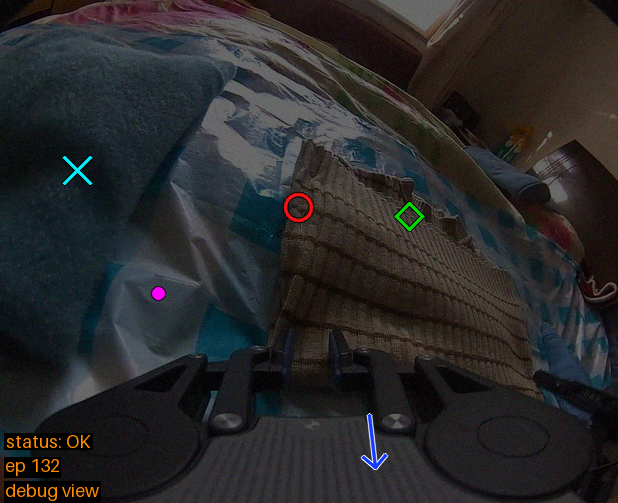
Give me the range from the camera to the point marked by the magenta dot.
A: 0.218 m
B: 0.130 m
B: 0.130 m
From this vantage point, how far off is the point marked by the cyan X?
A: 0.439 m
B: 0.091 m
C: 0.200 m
B: 0.091 m
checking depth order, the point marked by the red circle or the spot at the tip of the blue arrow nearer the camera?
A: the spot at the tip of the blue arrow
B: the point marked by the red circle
A: the spot at the tip of the blue arrow
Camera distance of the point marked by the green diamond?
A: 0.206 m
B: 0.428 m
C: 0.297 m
C: 0.297 m
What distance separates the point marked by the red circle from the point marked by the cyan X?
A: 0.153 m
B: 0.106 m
A: 0.153 m
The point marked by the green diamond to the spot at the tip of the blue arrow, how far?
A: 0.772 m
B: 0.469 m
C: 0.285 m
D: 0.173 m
C: 0.285 m
